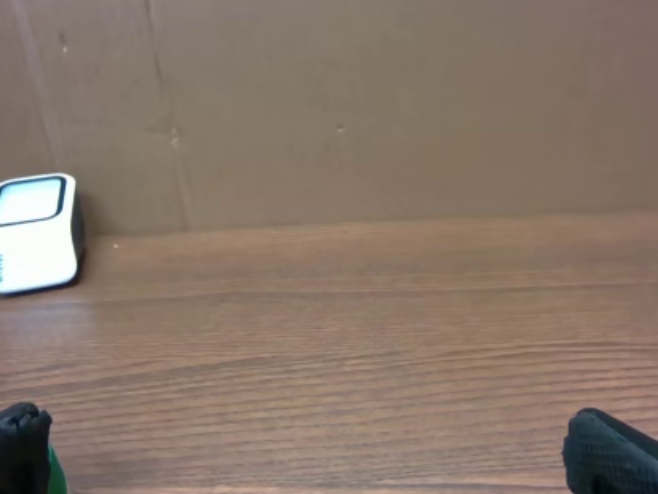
[request] From the viewpoint of this shot, is the surface at <96, 274> under 900 mm away? (Y/N)
[reply] Y
[request] From the viewpoint of this shot, is the surface at <253, 248> under 300 mm away? (Y/N)
[reply] N
[request] From the viewpoint of this shot, is the surface at <596, 232> under 1100 mm away? (Y/N)
[reply] Y
[request] From the viewpoint of this shot, is the surface at <99, 191> under 300 mm away? (Y/N)
[reply] N
[request] From the viewpoint of this shot, is the surface at <114, 234> under 300 mm away? (Y/N)
[reply] N
[request] From the viewpoint of this shot, is the surface at <452, 296> under 300 mm away? (Y/N)
[reply] N
[request] If I'm looking through this camera, how far away is the surface at <567, 55> (millimeters)?
[reply] Around 558 mm.
[request] Measure the straight-line distance from the surface at <567, 55> to the surface at <253, 248>. Use millimeters.
[reply] I get 403 mm.
